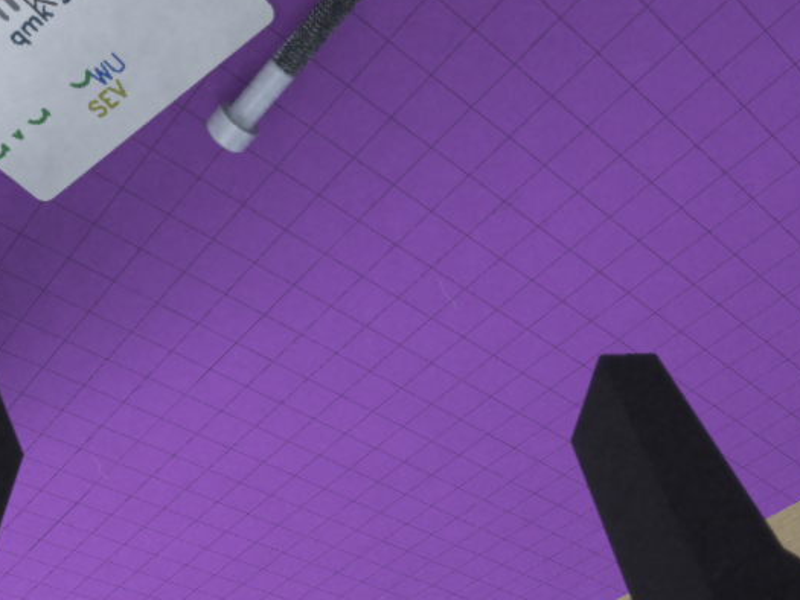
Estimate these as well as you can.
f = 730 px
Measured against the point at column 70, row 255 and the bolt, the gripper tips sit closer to the bolt.
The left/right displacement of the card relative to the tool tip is 0.051 m to the left.
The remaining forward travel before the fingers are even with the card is 0.107 m.
